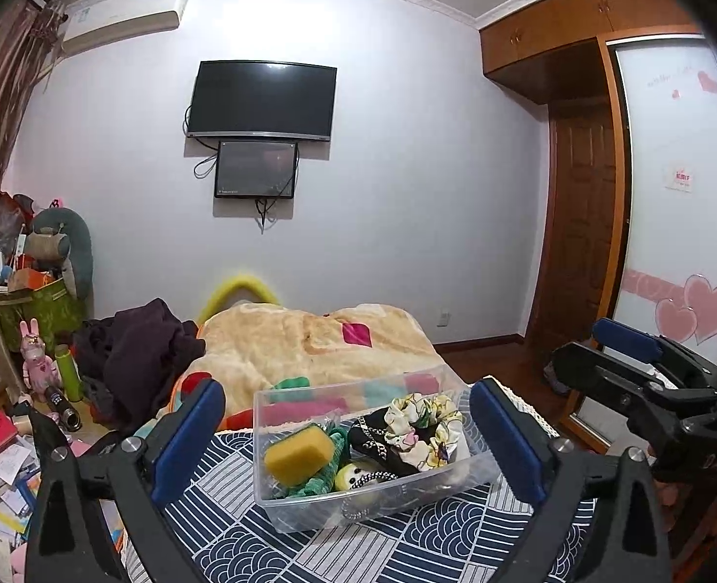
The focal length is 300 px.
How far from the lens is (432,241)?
179.8cm

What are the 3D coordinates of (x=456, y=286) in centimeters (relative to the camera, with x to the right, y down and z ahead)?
(66.1, -3.6, 196.0)

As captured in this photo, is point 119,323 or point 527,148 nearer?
point 119,323

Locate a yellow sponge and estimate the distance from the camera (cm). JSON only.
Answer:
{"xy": [299, 455], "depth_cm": 22.3}

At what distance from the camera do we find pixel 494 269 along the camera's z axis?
6.686 ft

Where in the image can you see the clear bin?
(466, 476)

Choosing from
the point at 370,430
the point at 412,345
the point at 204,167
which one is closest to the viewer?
the point at 370,430

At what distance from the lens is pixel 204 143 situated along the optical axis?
4.021 feet

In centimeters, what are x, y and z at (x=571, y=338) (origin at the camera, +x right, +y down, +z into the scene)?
(155.7, 33.5, 177.7)

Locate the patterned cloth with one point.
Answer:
(372, 563)

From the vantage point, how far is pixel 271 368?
0.691m

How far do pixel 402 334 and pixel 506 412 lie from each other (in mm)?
833

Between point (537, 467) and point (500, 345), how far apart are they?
8.067 ft

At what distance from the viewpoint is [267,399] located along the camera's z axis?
1.083 ft

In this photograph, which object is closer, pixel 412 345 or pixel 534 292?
pixel 412 345

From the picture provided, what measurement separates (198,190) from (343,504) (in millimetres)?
1500

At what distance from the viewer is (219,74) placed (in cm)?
108.5

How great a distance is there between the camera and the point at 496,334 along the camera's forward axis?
224.3cm

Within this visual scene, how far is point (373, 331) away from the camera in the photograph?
2.887 feet

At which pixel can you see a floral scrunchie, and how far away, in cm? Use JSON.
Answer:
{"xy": [423, 426], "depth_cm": 27.7}

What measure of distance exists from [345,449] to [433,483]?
0.331 ft
